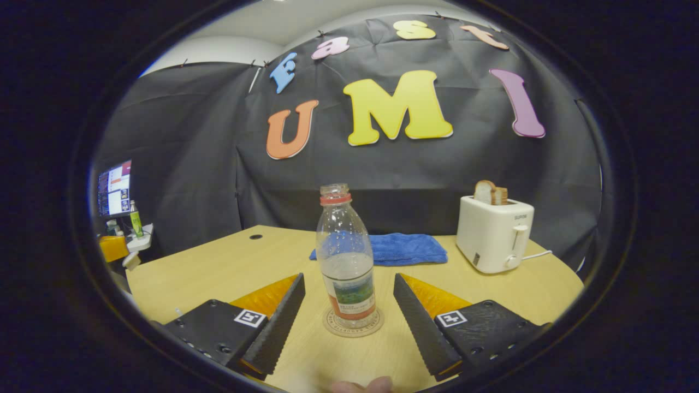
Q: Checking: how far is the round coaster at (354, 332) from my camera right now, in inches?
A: 7.5 inches from the camera.
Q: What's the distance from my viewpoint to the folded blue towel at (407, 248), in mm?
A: Roughly 441 millimeters from the viewpoint.
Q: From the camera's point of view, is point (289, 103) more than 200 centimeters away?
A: no
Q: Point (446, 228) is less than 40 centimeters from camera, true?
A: no
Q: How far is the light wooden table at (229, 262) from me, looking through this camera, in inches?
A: Maybe 16.2 inches.
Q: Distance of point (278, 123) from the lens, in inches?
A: That's 26.9 inches.
